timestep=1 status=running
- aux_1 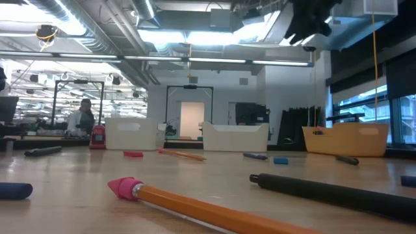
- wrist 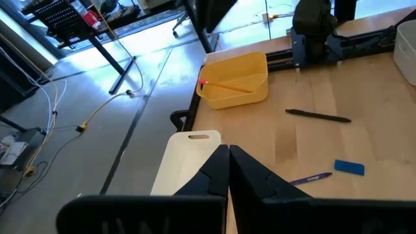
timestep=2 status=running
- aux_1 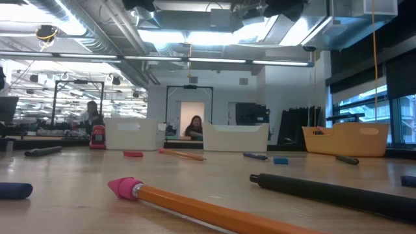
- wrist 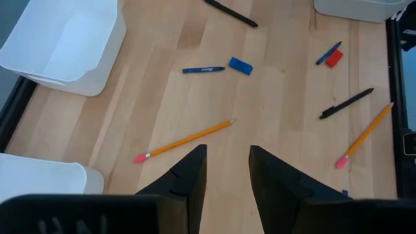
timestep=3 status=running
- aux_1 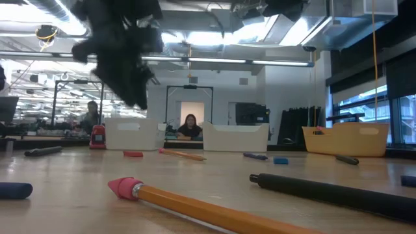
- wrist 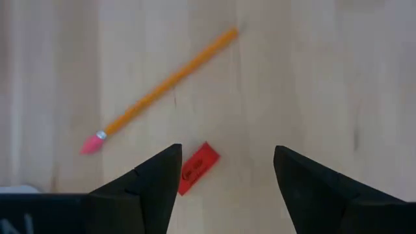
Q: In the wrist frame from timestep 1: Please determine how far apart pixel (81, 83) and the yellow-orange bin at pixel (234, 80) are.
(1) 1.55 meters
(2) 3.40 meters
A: 2
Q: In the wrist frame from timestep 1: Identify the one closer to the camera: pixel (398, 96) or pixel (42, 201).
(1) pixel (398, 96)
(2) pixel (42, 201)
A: 1
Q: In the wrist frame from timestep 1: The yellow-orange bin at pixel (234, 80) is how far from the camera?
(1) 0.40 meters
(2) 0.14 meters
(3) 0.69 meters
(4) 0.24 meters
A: 3
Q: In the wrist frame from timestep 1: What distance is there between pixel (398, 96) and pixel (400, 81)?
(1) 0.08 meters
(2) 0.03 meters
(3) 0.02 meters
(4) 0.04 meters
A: 4
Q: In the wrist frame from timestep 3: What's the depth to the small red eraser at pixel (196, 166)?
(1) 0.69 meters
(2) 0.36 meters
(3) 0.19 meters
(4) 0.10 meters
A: 3
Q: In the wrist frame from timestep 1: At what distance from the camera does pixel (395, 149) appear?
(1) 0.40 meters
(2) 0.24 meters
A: 1
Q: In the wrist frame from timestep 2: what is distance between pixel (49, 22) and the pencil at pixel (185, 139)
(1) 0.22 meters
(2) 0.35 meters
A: 2
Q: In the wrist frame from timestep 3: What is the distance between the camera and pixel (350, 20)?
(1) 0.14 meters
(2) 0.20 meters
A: 2
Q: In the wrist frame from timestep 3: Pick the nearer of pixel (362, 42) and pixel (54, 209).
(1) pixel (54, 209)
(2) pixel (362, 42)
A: 1
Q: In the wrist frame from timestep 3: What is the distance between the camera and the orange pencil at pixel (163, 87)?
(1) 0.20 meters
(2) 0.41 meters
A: 1
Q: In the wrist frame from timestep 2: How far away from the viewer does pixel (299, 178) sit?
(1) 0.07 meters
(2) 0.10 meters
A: 1
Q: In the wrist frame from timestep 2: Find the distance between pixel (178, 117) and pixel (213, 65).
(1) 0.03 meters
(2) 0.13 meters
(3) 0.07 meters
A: 2
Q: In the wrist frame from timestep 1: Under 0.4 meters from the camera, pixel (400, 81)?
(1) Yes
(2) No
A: 2
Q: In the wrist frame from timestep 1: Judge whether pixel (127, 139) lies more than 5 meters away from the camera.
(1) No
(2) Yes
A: 1
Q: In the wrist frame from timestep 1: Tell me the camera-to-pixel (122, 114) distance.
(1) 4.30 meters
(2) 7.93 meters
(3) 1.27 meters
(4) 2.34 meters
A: 4
